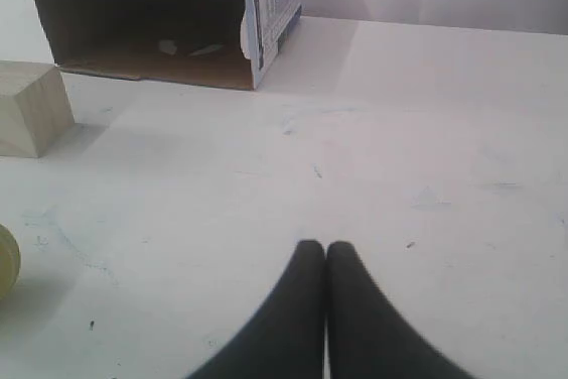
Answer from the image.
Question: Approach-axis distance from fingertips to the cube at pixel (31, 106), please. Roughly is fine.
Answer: 320 mm

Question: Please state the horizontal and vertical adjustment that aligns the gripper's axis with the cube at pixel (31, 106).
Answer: 248 mm left, then 50 mm down

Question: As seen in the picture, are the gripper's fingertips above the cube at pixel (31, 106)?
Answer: no

